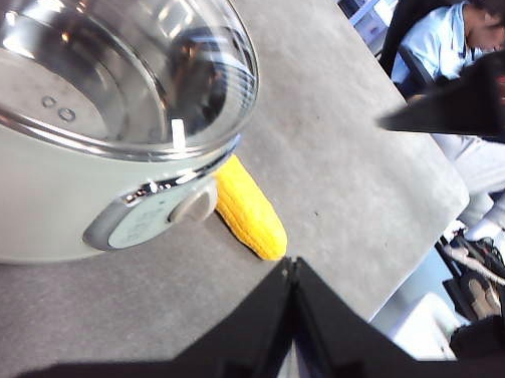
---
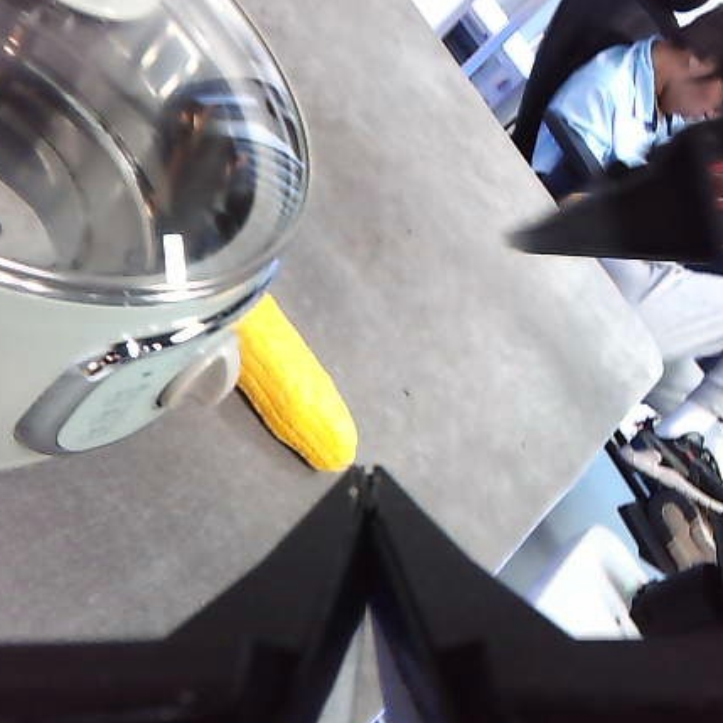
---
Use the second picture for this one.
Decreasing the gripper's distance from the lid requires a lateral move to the left.
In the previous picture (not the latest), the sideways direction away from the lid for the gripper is right.
